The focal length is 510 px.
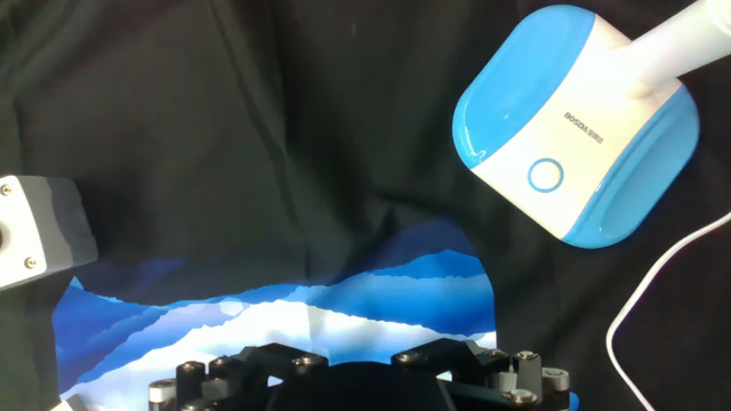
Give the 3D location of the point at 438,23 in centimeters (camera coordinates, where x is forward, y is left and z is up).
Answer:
(42.0, -5.6, 14.4)

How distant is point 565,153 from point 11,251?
1.302ft

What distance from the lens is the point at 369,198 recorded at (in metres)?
0.42

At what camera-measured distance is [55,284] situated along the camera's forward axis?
1.357 feet

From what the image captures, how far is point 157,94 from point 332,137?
0.15 meters

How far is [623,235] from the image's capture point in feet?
1.34

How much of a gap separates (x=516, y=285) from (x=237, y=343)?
9.15 inches

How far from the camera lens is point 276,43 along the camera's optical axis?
1.360 ft

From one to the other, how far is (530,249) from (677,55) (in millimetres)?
176

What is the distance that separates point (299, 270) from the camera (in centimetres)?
41.4

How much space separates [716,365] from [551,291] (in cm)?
15.2

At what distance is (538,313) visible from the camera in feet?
1.39

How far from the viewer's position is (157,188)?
0.42 metres

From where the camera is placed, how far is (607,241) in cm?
40.7

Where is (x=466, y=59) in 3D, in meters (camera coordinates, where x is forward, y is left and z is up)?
(0.421, -0.080, 0.115)

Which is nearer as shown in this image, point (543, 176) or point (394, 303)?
point (543, 176)

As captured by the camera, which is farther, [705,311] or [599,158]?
[705,311]

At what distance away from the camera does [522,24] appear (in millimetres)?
409

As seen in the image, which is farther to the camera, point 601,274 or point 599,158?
point 601,274

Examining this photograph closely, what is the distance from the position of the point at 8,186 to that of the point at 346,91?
0.25 meters

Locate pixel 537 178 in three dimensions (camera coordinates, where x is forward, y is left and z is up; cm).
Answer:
(39.5, -12.9, 1.7)
